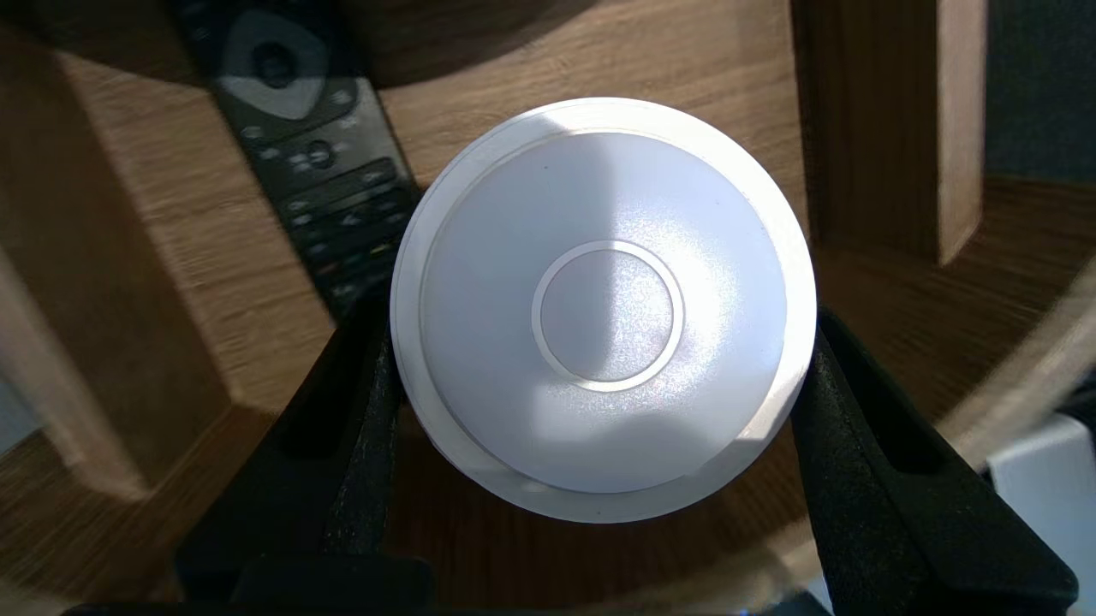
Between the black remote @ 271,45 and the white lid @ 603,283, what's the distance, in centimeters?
around 15.6 cm
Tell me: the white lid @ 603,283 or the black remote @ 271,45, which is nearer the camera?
the white lid
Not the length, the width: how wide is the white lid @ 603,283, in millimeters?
around 70 mm
